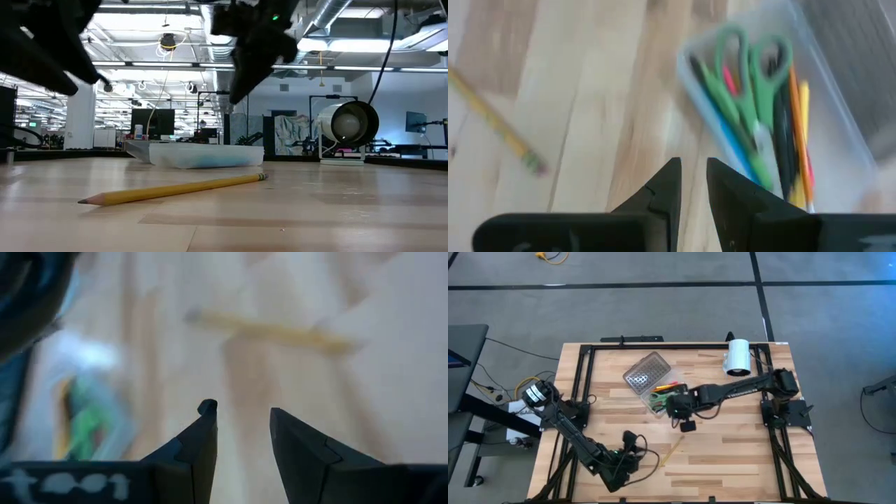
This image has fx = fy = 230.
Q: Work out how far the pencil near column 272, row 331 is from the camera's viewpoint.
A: 21.0 centimeters
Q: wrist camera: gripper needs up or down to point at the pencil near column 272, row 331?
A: Up
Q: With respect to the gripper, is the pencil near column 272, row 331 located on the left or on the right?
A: Right
